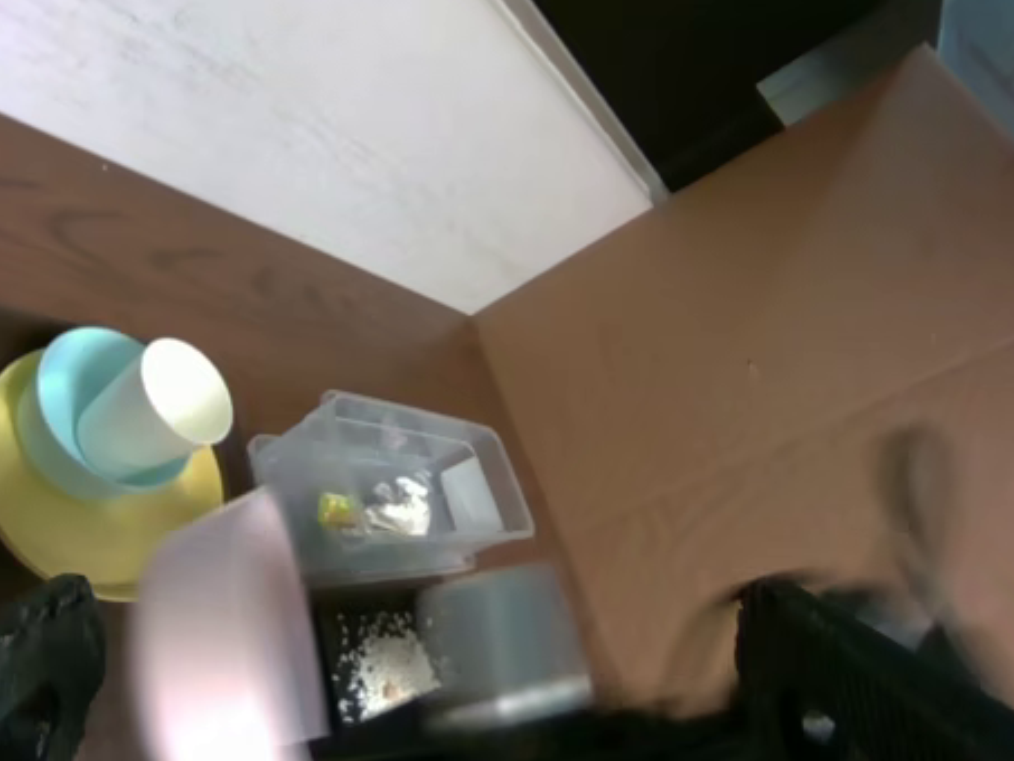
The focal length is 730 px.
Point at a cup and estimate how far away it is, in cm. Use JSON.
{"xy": [162, 412], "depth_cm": 45.1}
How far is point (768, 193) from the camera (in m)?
1.060
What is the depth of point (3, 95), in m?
0.583
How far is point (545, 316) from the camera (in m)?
1.208
